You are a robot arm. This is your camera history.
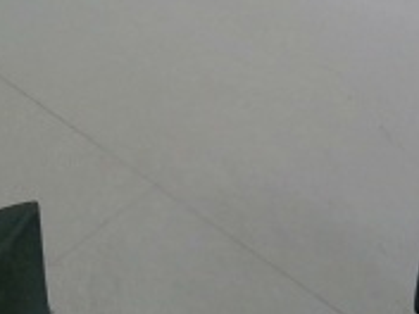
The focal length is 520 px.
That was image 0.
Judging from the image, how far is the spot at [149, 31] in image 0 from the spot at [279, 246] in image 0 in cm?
14.3 cm.
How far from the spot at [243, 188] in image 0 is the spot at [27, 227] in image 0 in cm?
11.3 cm.
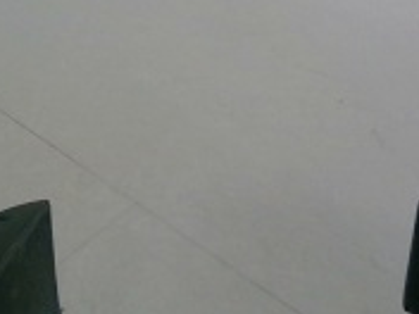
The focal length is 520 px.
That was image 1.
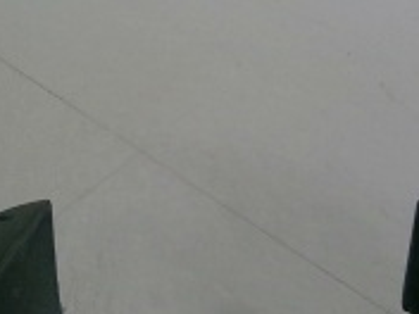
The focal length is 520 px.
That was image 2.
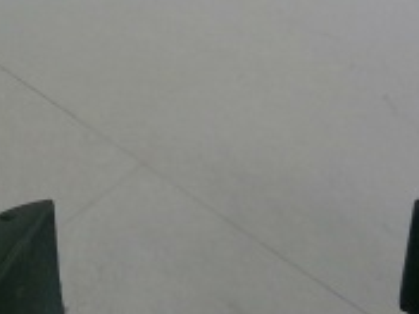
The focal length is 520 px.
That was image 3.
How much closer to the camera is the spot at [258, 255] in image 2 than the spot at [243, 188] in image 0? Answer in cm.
4.1 cm.
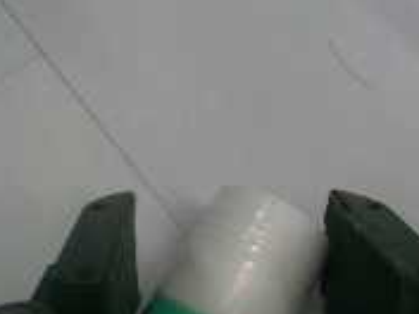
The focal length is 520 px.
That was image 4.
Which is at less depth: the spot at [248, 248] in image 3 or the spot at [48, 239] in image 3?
The spot at [48, 239] in image 3.
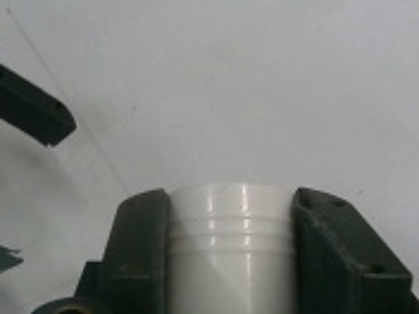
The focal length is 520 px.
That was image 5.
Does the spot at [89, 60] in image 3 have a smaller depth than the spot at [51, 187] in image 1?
No.
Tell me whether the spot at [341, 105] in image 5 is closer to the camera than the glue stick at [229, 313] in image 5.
No.
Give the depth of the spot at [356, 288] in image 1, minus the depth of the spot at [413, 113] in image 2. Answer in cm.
-4.2 cm.
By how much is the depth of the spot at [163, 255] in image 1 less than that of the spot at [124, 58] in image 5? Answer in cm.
13.6 cm.
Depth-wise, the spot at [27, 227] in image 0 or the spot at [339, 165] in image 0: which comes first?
The spot at [27, 227] in image 0.
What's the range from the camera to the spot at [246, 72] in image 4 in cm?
13.2 cm.
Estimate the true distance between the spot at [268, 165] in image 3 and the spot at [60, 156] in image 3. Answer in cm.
7.2 cm.
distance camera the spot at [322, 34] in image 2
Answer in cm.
23.3 cm.
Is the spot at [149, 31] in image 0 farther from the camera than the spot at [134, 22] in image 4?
Yes.
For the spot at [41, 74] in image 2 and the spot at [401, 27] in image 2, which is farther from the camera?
The spot at [401, 27] in image 2.
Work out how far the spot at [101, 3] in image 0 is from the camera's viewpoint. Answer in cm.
28.6 cm.
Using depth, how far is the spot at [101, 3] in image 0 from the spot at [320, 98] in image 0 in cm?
13.2 cm.
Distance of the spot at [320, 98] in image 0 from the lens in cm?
23.6 cm.
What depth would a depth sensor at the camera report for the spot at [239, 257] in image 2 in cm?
15.0 cm.
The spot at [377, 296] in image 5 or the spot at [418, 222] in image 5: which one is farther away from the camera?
The spot at [418, 222] in image 5.
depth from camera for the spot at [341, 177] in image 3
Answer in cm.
17.8 cm.
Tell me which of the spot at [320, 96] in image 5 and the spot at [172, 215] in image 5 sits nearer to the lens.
The spot at [172, 215] in image 5.
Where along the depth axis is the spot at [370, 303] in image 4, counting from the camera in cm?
7.7 cm.
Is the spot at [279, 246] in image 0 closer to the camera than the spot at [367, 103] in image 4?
No.
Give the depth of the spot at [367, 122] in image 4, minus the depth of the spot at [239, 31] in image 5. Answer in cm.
-18.9 cm.
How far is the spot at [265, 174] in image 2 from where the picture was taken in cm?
17.4 cm.
